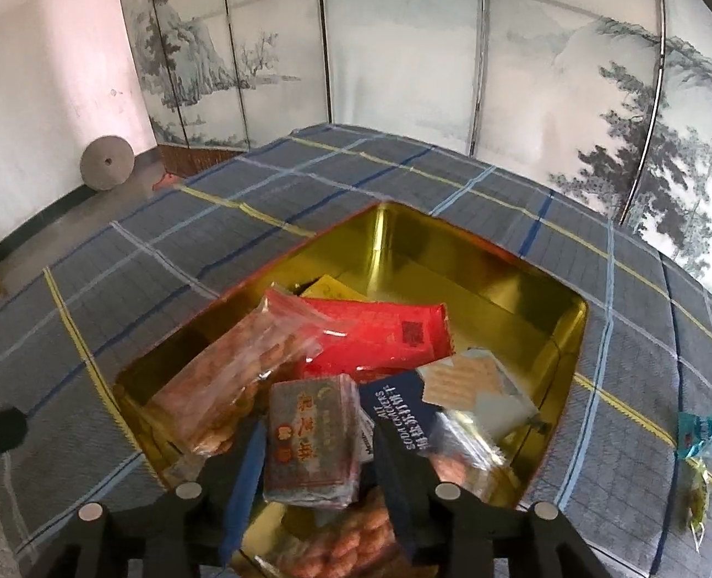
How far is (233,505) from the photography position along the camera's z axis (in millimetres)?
65

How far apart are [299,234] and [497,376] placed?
21.9 cm

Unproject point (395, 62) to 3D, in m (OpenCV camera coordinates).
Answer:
(0.141, -0.703, 0.870)

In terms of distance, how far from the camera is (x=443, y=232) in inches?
9.79

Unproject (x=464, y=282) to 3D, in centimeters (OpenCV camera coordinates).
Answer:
(8.5, -0.7, 25.7)

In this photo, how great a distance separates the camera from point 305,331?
0.495 ft

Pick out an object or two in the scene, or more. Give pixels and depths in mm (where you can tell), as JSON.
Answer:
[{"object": "dark wrapped snack block", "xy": [308, 440], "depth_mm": 98}, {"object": "teal packet", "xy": [701, 436]}, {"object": "gold tin", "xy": [565, 352]}]

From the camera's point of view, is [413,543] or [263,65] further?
[263,65]

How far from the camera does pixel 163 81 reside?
139.5 cm

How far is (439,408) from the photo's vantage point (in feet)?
0.49

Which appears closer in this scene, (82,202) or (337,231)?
(337,231)

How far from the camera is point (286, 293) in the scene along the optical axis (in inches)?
7.27

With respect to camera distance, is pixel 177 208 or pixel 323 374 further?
pixel 177 208

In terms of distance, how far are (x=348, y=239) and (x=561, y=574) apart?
233 mm

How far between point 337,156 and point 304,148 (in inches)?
2.62

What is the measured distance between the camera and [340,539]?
0.311ft

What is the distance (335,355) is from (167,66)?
1941mm

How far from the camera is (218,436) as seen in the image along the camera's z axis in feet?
0.38
